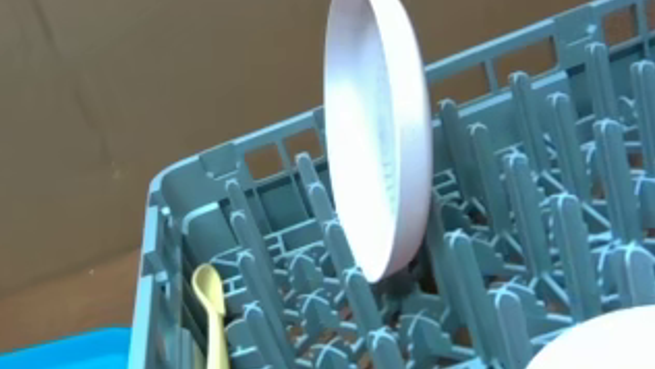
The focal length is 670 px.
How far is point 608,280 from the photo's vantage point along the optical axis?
1.274ft

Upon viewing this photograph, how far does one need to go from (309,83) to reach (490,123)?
15.6 centimetres

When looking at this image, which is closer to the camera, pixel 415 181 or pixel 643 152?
pixel 415 181

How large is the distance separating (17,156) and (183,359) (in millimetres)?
333

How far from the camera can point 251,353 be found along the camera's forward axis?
422mm

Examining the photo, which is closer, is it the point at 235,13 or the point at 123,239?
the point at 235,13

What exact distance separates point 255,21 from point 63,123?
19.8 centimetres

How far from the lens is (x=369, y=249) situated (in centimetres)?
42.7

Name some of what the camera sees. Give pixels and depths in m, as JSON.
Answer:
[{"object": "yellow spoon", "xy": [216, 357], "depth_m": 0.402}]

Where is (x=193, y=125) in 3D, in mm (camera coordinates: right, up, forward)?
(-122, 54, 602)

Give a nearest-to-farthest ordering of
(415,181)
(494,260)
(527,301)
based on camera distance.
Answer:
(415,181) < (527,301) < (494,260)

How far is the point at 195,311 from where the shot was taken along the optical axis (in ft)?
1.454

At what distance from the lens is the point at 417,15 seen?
1.949ft

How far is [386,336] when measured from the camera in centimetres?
29.0

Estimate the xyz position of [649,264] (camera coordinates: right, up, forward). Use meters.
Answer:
(0.128, -0.032, 0.300)

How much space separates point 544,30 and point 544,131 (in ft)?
0.247

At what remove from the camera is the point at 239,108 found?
601 millimetres

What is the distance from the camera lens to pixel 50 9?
53.8 cm
